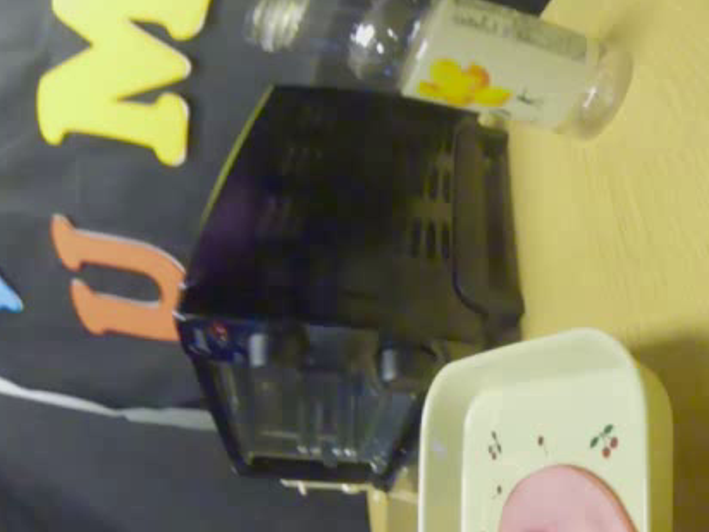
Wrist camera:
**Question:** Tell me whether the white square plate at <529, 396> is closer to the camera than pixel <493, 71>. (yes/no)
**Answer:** yes

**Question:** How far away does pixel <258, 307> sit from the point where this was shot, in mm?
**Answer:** 289 millimeters

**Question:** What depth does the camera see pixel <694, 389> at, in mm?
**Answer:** 150 millimeters

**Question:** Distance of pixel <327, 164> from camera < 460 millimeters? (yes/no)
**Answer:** yes

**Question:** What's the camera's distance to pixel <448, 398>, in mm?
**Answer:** 240 millimeters

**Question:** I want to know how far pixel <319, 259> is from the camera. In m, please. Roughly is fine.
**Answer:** 0.31 meters

